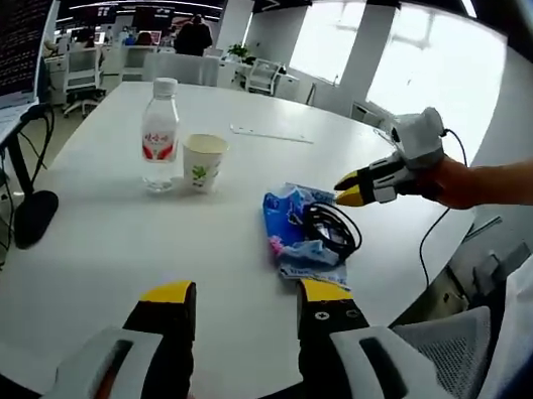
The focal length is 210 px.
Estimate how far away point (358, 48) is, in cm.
239.5
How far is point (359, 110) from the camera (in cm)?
213.0
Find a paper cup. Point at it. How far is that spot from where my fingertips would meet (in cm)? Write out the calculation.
Where the fingertips would meet: at (242, 272), depth ≈ 12.4 cm
Paper cup: at (198, 175), depth ≈ 32.4 cm
Forward = object depth − fingertip depth = 32.4 − 12.4 = 20.0 cm
Right of the fingertips ≈ -7.2 cm
Down from the fingertips ≈ -7.3 cm
Distance = √(forward² + right² + down²) = √(20.0² + (-7.2)² + (-7.3)²) = 22.5 cm
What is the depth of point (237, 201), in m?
0.35
